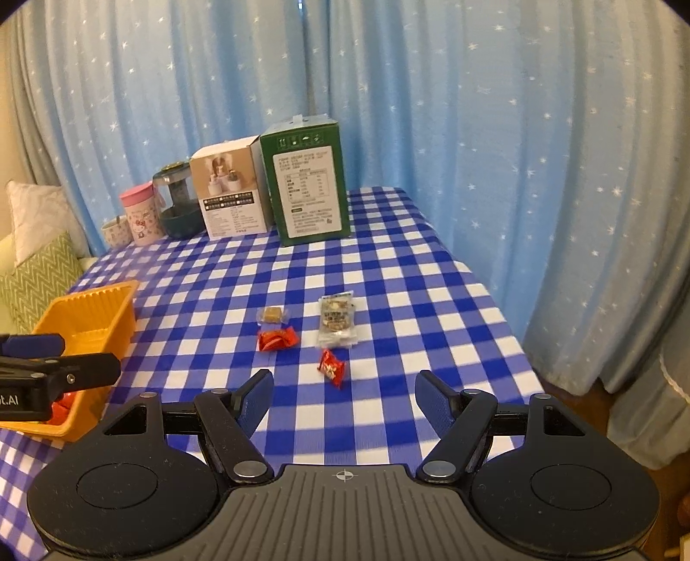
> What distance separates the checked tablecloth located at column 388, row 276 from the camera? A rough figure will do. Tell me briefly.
Around 458 mm.
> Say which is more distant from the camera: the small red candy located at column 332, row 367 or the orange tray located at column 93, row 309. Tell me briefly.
Farther: the orange tray
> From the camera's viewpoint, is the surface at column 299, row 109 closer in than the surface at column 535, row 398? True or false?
false
